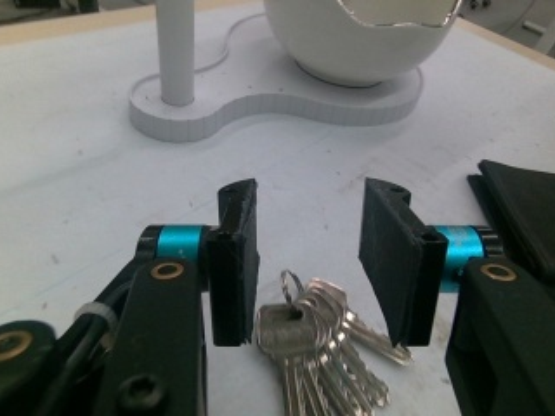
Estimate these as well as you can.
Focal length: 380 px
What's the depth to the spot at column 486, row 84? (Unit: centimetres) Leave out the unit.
36.8
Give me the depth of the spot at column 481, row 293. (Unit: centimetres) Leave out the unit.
6.7
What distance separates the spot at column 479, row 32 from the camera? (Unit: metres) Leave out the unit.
0.488
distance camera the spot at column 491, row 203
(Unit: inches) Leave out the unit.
9.1
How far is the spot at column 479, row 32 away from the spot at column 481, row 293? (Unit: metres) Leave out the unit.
0.537
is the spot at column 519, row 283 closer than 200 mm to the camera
yes
